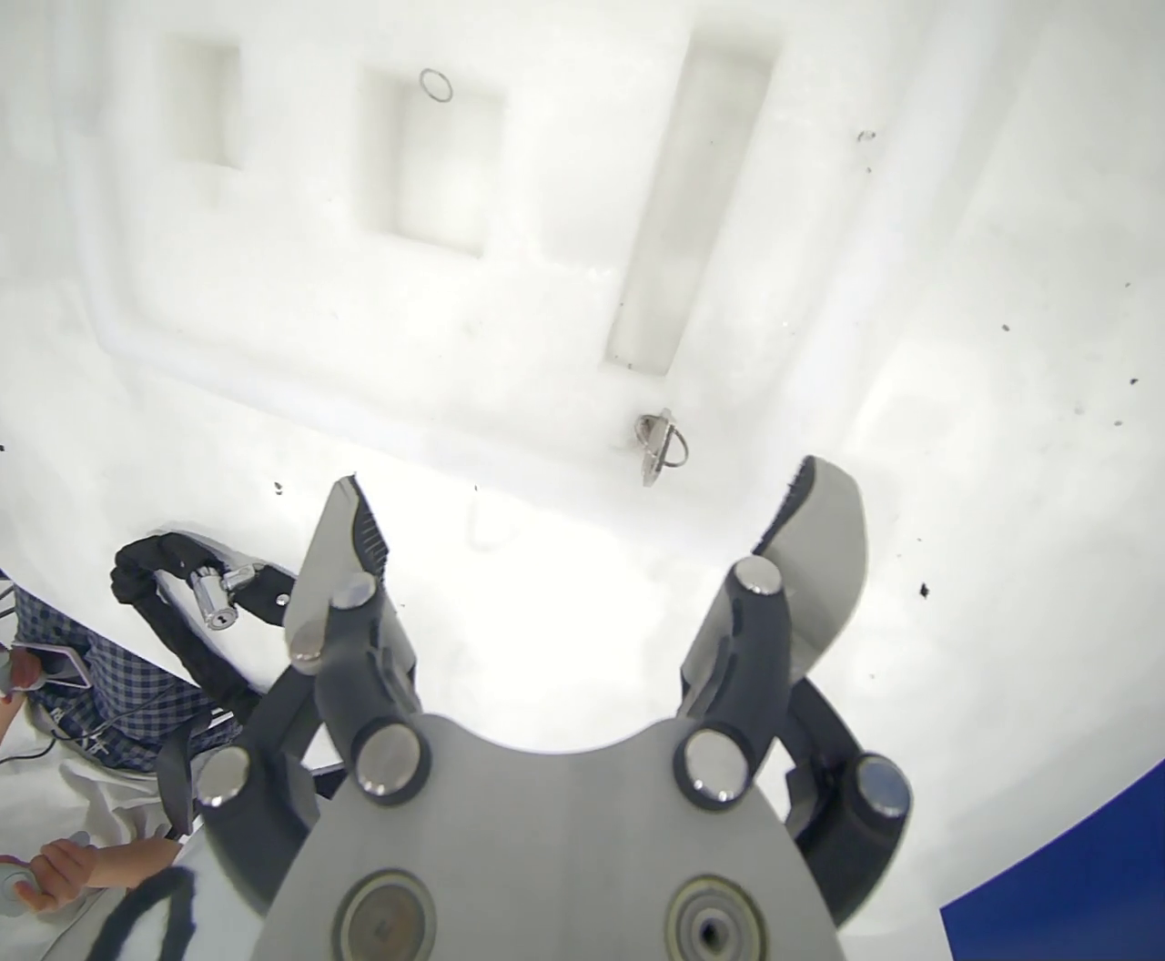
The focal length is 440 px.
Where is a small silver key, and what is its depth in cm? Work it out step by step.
Location: (661, 440)
Edge pixels: (642, 450), (686, 443)
Size in pixels = sqrt((686 - 642)^2 + (450 - 443)^2) = 45 px
True size: about 1.6 cm
Distance = focal length * true size / size in pixels = 440 * 1.6 / 45 = 15.6 cm
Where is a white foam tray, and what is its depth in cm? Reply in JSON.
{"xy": [275, 299], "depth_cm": 16.7}
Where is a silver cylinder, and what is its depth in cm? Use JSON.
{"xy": [215, 597], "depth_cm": 27.2}
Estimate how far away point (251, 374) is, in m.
0.178
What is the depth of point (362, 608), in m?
0.083
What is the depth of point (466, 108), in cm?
12.8
